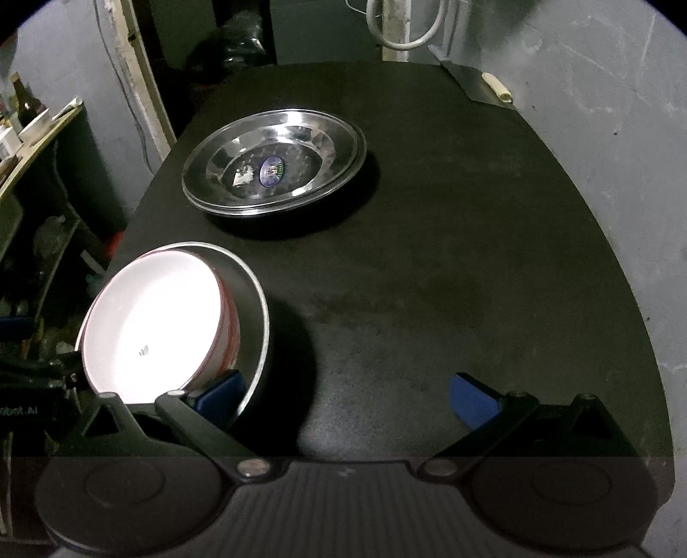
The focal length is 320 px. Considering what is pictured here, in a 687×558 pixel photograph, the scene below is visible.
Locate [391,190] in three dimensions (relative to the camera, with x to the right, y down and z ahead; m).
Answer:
(0.039, -0.095, 0.271)

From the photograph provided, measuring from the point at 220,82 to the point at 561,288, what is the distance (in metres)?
1.870

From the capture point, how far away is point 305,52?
93.7cm

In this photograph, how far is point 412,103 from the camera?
37.0cm

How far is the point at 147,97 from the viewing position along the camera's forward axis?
0.685 metres

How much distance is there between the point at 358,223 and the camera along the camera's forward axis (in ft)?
0.817

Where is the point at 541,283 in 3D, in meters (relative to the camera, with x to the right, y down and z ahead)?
(0.153, -0.011, 0.217)

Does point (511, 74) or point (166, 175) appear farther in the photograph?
point (511, 74)

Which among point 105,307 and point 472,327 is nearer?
point 105,307

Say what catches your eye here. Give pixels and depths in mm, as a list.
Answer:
- white bowls (158, 322): 135 mm
- cleaver (479, 86): 414 mm

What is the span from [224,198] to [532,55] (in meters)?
0.459

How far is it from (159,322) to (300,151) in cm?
22.2

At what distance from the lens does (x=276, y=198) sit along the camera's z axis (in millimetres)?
227

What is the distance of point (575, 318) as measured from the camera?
0.655ft

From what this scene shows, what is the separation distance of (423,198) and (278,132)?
0.167m

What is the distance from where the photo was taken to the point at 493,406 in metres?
0.099

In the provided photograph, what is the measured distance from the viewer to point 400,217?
25.2 cm

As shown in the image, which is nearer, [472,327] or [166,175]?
[472,327]
